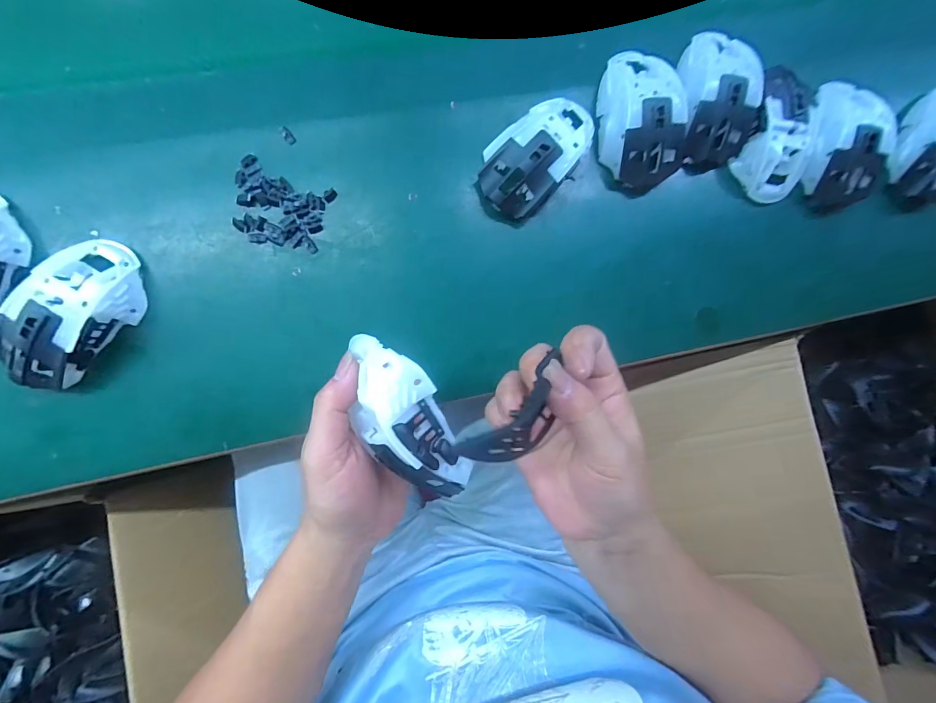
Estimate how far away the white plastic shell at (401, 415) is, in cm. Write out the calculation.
Edges: (358, 333), (437, 496)
Physical size ≈ 10.5 cm
Apparent size = √((437 − 358)² + (496 − 333)²) = 181 px
Focal length ≈ 410 px
Depth = focal length × physical size / apparent size = 410 × 10.5 / 181 = 23.8 cm
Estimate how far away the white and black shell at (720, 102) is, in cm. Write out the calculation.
Edges: (712, 31), (720, 167)
Physical size ≈ 12.2 cm
Apparent size = √((720 − 712)² + (167 − 31)²) = 136 px
Depth = focal length × physical size / apparent size = 410 × 12.2 / 136 = 36.8 cm
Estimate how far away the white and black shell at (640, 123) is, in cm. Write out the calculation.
Edges: (637, 51), (637, 195)
Physical size ≈ 12.5 cm
Apparent size = 195 − 51 = 144 px
Depth = focal length × physical size / apparent size = 410 × 12.5 / 144 = 35.6 cm
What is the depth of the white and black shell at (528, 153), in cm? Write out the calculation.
Edges: (486, 207), (585, 108)
Physical size ≈ 11.7 cm
Apparent size = √((585 − 486)² + (207 − 108)²) = 140 px
Depth = focal length × physical size / apparent size = 410 × 11.7 / 140 = 34.3 cm
